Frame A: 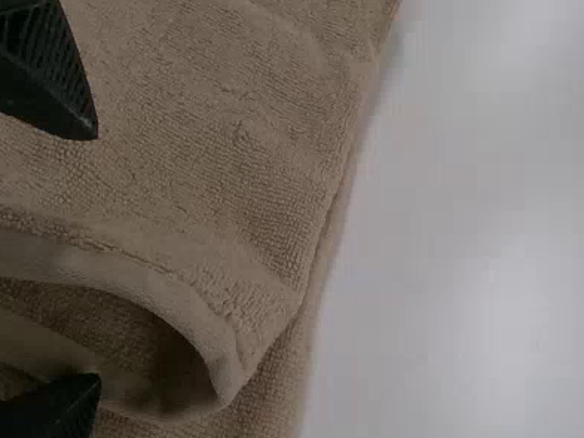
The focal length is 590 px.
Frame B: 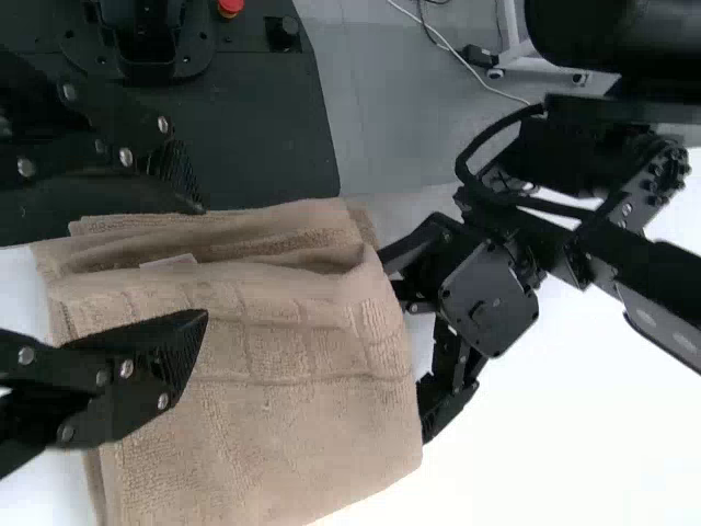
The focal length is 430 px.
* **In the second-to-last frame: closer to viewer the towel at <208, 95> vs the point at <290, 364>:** point at <290, 364>
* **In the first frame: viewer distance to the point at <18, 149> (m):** 0.22
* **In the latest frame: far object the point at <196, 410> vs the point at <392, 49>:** point at <392, 49>
